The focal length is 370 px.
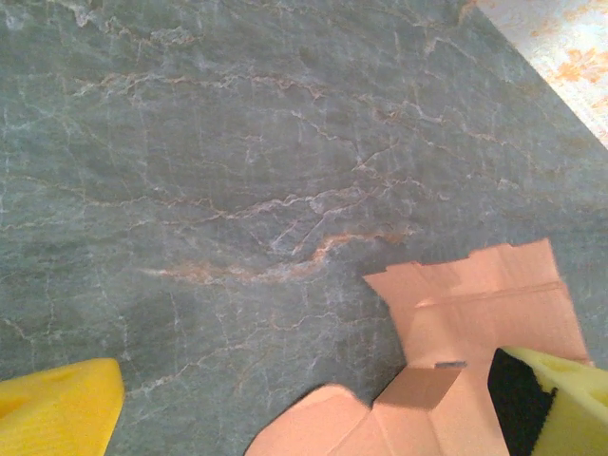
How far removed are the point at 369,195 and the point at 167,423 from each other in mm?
172

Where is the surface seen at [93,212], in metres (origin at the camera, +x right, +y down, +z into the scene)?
(-0.087, -0.007, 0.158)

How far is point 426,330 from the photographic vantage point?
9.32 inches

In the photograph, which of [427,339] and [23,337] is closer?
[23,337]

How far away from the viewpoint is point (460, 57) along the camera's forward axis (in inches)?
12.72

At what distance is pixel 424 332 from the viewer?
9.39 inches

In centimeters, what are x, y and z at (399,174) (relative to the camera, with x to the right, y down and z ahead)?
(7.1, -3.9, 26.6)

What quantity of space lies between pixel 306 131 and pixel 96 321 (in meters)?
0.148

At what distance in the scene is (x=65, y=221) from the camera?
0.152 meters

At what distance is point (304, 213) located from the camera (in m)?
0.217

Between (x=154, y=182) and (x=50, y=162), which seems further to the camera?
(x=154, y=182)

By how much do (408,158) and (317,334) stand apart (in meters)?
0.145

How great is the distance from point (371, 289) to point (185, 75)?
0.165 m

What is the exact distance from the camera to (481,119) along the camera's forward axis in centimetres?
33.3

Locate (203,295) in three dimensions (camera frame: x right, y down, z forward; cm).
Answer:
(-4.6, 3.2, 18.0)

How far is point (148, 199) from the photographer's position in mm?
171

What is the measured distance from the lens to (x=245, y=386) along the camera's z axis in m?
0.188

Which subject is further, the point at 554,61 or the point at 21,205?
the point at 554,61

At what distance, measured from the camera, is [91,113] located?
0.161 meters

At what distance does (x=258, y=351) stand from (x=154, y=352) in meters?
0.052

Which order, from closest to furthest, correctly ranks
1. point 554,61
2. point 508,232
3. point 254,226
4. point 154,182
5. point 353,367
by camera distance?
1. point 154,182
2. point 254,226
3. point 353,367
4. point 508,232
5. point 554,61

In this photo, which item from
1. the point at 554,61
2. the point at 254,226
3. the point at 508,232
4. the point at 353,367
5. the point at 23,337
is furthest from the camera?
the point at 554,61

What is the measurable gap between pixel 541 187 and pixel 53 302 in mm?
430
